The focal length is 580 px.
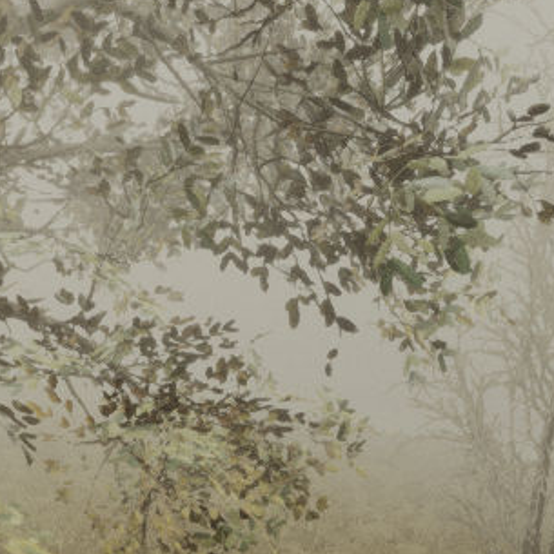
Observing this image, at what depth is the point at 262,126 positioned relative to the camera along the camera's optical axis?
6037mm

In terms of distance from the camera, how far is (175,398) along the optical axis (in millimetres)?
4928

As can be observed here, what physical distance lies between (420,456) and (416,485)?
7.63 m

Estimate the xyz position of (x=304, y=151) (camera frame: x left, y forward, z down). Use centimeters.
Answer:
(-23, 588, -112)

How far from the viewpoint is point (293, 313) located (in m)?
5.82

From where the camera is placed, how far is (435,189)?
9.94 ft

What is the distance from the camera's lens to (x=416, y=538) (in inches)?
480

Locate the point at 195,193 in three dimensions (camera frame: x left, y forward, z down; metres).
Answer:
(0.63, 4.53, -0.58)

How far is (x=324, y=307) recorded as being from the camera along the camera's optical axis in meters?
5.69

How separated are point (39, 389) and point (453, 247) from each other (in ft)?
109

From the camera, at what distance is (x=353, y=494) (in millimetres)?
14444

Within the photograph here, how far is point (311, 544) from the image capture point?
10.1 m

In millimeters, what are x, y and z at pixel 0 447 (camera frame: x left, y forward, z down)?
(7767, 15230, 4820)
